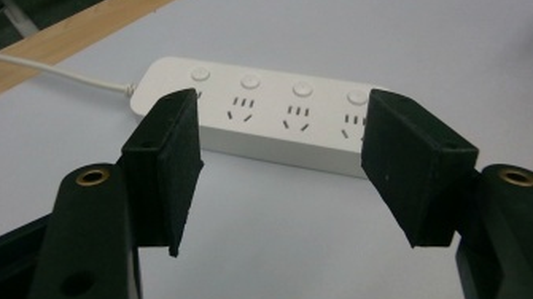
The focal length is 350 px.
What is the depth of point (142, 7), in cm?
43.8
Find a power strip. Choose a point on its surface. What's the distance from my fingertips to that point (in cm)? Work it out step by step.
Where the fingertips would meet: at (273, 115), depth: about 10.8 cm
Power strip: at (279, 118), depth: about 25.7 cm
Ahead = object depth - fingertip depth = 25.7 - 10.8 = 14.9 cm
Right of the fingertips: about 1.1 cm
Down from the fingertips: about -0.4 cm
Straight-line distance = sqrt(ahead^2 + right^2 + down^2) = sqrt(14.9^2 + 1.1^2 + (-0.4)^2) = 14.9 cm
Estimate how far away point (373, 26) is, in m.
0.371
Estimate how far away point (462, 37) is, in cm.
35.6
